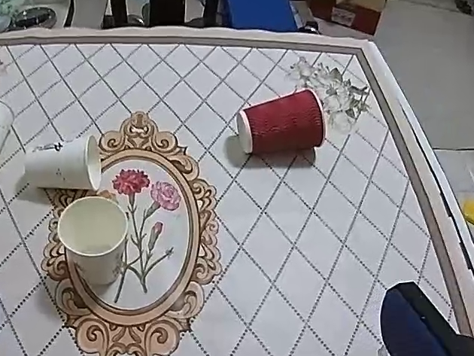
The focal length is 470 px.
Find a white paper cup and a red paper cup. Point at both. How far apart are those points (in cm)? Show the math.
White paper cup: pixel (92, 226), depth ≈ 48.9 cm
Red paper cup: pixel (289, 121), depth ≈ 63.5 cm
Offset in the image plane ≈ 27.3 cm
Depth offset = 63.5 − 48.9 = 14.6 cm
Distance = √(offset in the image plane² + depth offset²) = √(27.3² + 14.6²) = 31.0 cm
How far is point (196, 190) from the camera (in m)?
0.630
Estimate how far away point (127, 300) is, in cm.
51.5
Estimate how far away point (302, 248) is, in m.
0.574
